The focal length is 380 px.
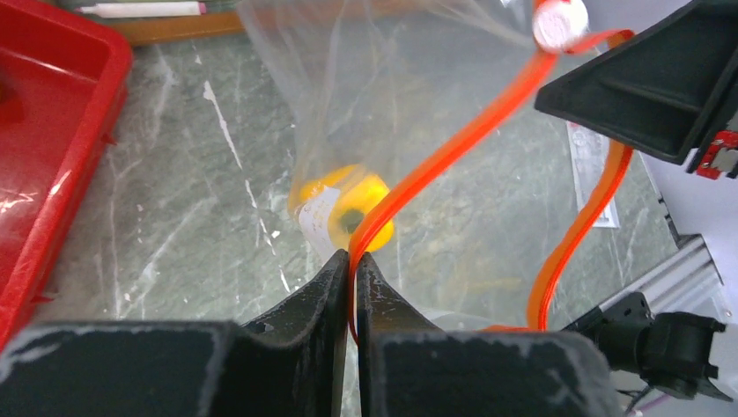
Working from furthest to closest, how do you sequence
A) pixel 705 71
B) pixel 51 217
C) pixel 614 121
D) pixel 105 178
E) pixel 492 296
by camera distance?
pixel 492 296 > pixel 105 178 > pixel 51 217 > pixel 614 121 > pixel 705 71

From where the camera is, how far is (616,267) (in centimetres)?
55.7

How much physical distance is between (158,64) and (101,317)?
0.815ft

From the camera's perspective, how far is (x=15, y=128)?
1.081 feet

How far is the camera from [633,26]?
2.004 feet

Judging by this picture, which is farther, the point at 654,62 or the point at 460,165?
the point at 460,165

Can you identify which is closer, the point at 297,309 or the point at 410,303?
the point at 297,309

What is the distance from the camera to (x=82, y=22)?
0.966 feet

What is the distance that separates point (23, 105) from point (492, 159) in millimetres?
504

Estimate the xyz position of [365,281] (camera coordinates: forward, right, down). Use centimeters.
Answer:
(10.6, -0.1, 2.1)

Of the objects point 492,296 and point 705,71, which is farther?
point 492,296

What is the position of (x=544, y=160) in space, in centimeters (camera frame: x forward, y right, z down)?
(54.1, 25.1, -6.8)

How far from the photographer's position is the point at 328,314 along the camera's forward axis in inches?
3.40

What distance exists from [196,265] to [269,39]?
0.850 feet

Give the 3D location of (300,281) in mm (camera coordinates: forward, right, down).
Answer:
(397, -71, 77)

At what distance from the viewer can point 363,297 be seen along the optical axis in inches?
3.74

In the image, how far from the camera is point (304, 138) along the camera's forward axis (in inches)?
16.68

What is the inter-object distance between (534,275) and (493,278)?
64 millimetres

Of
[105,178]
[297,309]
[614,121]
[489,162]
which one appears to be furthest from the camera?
[489,162]

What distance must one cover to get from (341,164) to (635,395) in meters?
0.503

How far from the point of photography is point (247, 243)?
0.385m

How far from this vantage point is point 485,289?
47.3cm

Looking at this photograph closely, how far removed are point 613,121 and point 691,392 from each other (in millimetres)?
382
